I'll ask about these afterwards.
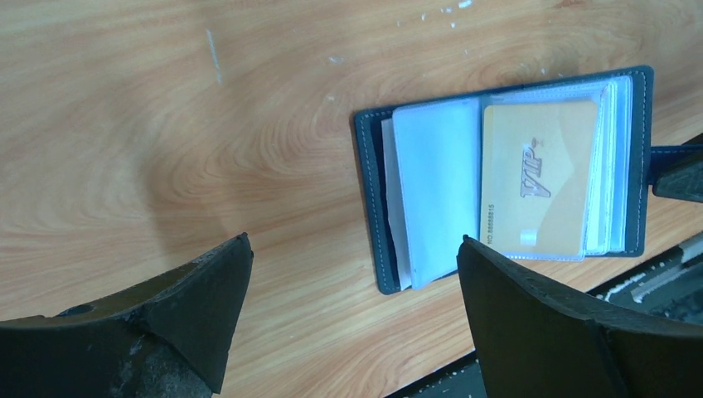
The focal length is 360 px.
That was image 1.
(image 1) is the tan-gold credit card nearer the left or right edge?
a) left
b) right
b)
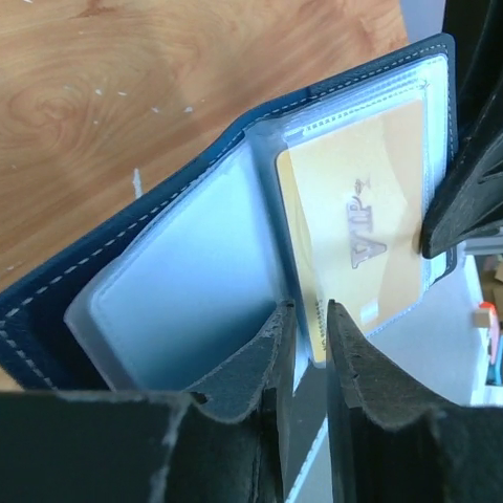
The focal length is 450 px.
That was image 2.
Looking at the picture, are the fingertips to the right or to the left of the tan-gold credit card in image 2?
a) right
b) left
b)
